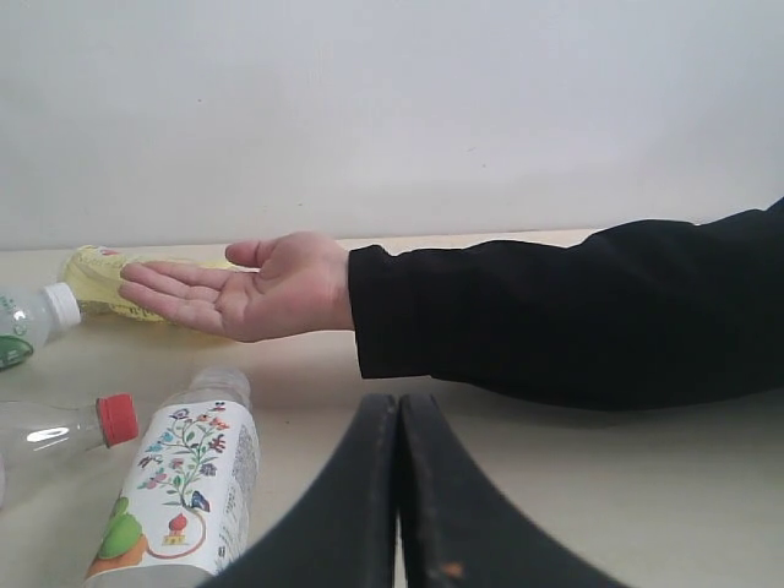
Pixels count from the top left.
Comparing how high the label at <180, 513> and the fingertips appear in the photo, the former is lower.
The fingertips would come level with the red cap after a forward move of 9.3 inches.
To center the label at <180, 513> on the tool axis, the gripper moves 3.7 inches to the left and 5.0 inches down.
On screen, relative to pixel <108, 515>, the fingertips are higher.
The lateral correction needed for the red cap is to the left.
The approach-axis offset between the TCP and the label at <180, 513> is 4.7 inches.
